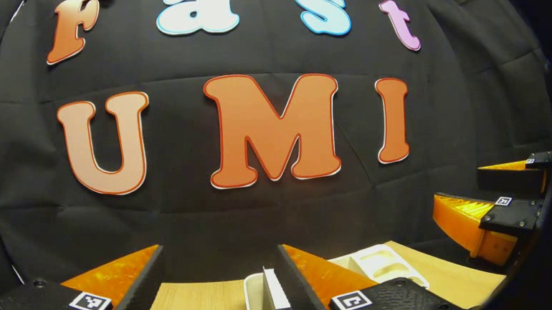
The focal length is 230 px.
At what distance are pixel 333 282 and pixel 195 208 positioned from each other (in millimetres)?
560

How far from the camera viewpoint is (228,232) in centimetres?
62.7

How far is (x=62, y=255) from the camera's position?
45.4cm

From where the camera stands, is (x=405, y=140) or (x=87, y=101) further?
(x=405, y=140)

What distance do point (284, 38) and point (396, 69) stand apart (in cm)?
44.8

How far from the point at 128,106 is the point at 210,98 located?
0.736 ft

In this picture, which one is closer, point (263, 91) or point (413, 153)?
point (263, 91)

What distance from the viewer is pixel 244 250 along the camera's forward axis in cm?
65.2

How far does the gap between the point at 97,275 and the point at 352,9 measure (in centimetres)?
97.7

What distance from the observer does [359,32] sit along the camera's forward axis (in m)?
0.670

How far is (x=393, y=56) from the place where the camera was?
71.4 centimetres

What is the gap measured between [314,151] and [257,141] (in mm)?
165

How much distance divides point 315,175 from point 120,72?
64.7 cm

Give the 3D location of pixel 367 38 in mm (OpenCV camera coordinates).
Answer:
(359, -450, 680)

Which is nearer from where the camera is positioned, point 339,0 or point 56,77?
point 56,77

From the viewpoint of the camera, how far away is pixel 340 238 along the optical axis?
2.326 feet

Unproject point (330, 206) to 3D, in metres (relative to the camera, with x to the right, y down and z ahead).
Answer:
(0.173, 0.178, 0.682)

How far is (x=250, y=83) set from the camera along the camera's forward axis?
0.580m

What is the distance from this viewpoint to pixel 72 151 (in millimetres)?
467

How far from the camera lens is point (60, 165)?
1.519 ft

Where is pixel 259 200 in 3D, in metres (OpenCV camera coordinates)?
(-0.043, 0.146, 0.631)
